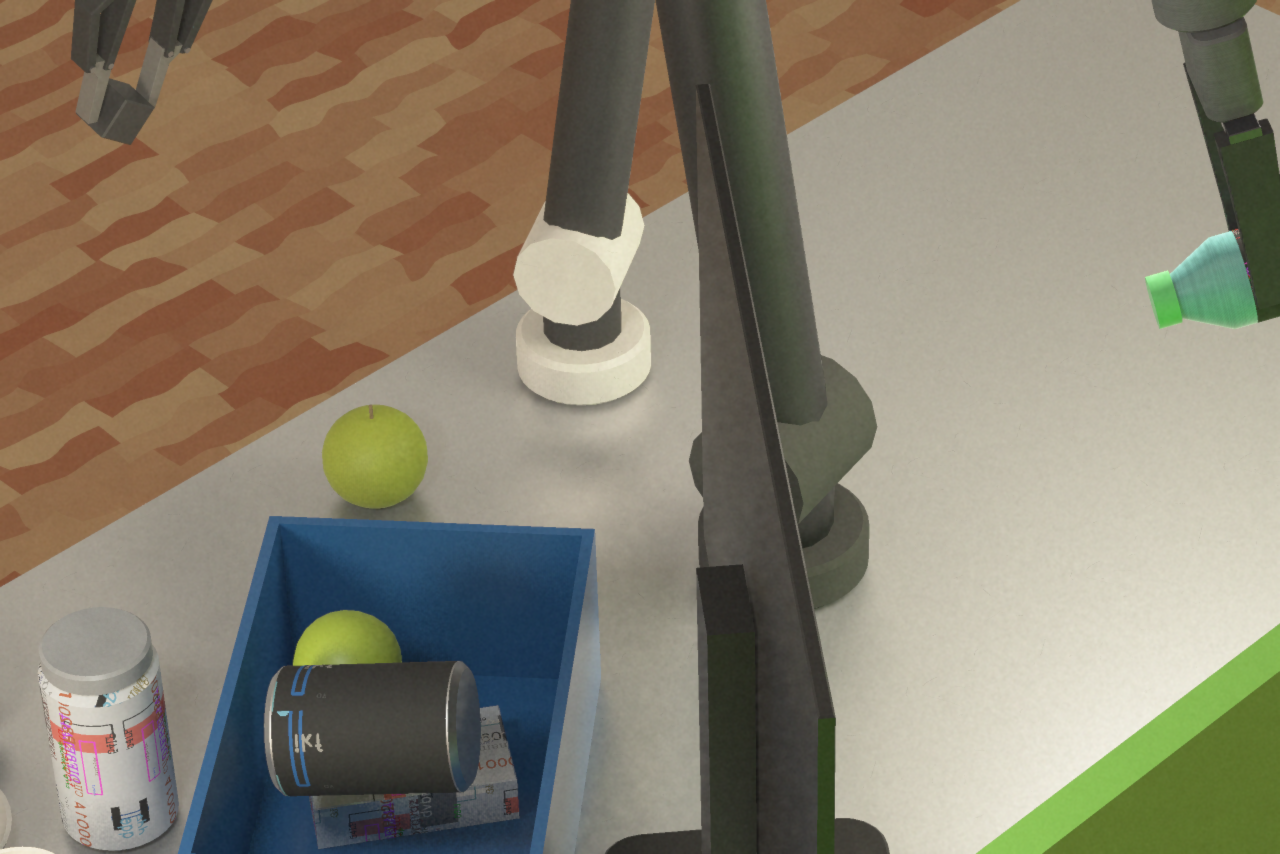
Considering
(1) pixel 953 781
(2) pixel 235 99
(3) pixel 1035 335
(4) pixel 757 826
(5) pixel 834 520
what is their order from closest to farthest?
(4) pixel 757 826, (1) pixel 953 781, (5) pixel 834 520, (3) pixel 1035 335, (2) pixel 235 99

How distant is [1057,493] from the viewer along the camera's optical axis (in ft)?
8.007

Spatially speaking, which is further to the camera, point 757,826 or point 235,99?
point 235,99

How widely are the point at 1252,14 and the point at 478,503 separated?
0.838 metres

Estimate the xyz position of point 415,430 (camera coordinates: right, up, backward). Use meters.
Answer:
(-0.148, -0.002, -2.425)

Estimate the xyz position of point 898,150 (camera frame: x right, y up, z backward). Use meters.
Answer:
(0.194, 0.208, -2.768)

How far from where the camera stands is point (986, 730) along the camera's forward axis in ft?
7.415

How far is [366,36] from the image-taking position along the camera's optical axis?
424.0cm

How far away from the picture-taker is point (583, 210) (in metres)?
2.446

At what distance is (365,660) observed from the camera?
2127 mm

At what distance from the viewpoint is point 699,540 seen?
2370 millimetres

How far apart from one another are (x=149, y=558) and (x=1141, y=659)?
646mm

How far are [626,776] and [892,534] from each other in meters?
0.284

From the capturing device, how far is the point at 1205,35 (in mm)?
1923

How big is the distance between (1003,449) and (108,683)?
0.673 meters

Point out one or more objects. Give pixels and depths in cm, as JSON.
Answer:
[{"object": "jar", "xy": [107, 728], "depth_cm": 212.9}, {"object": "bottle", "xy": [1209, 288], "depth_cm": 202.3}]

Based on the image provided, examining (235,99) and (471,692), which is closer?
(471,692)

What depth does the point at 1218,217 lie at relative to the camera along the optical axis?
8.820 feet
